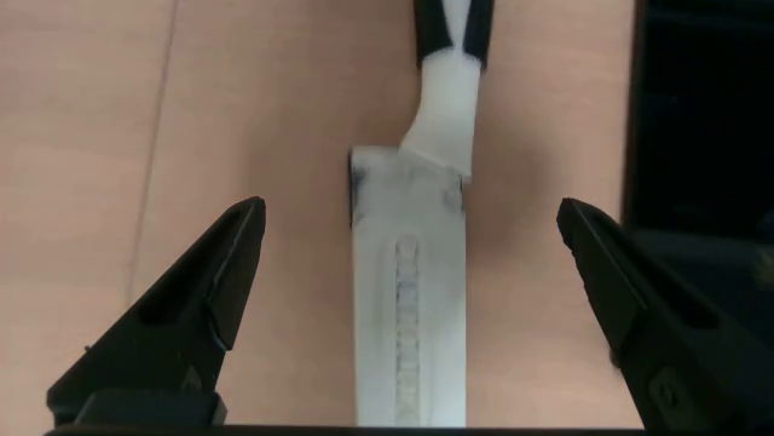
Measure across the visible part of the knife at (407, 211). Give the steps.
Real size ≈ 4.6 cm
Endpoints: (350, 208), (464, 215)
Size in pixels = √((464 − 350)² + (215 − 208)²) = 114 px
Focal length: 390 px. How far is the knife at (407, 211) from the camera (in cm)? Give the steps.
Distance from the camera = focal length × real size ÷ size in pixels = 390 × 4.6 ÷ 114 = 15.7 cm
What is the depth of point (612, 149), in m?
0.173
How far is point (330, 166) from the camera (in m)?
0.172
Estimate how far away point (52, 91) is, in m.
0.174
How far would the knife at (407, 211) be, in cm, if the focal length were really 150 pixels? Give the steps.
Distance from the camera = focal length × real size ÷ size in pixels = 150 × 4.6 ÷ 114 = 6.1 cm
